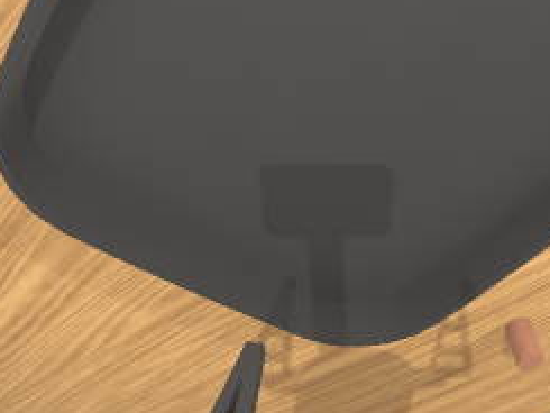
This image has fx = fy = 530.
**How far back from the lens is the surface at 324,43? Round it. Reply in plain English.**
20 centimetres, roughly.

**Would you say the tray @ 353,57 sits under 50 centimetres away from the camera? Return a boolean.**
True

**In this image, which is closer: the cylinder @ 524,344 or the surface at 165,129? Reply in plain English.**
The surface at 165,129 is the nearer one.

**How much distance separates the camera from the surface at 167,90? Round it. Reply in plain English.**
21 centimetres, roughly.

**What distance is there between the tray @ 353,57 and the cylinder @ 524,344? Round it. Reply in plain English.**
About 23 centimetres.

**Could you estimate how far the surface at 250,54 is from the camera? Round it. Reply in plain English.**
20 centimetres from the camera.

